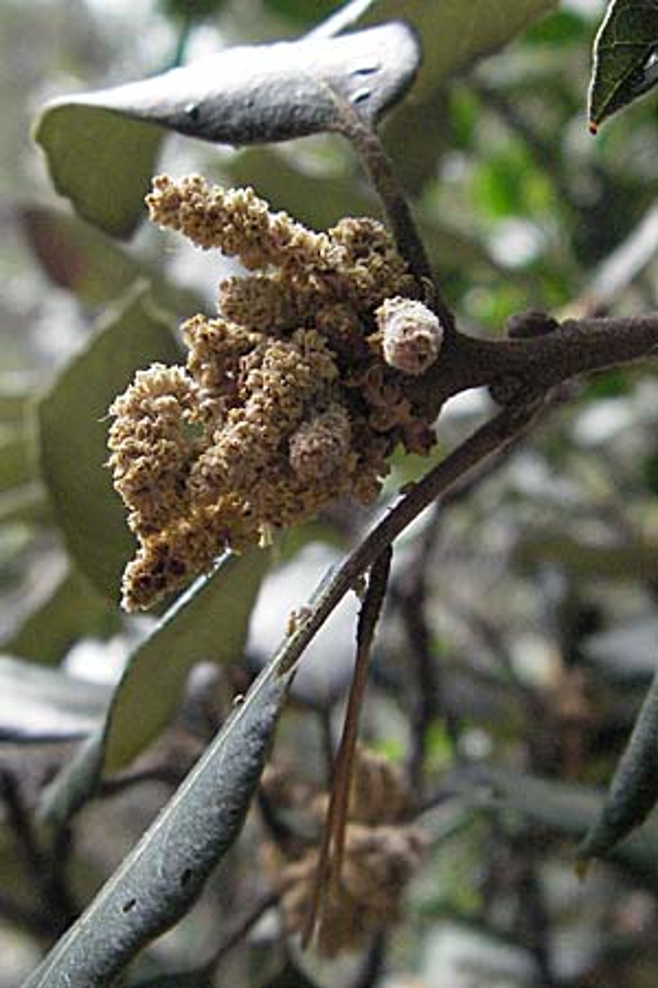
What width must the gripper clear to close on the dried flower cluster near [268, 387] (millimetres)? about 20mm
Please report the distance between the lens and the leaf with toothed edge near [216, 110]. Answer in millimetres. about 188mm
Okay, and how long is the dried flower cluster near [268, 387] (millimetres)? about 33mm
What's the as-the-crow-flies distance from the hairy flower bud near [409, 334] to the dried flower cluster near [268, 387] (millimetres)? about 11mm
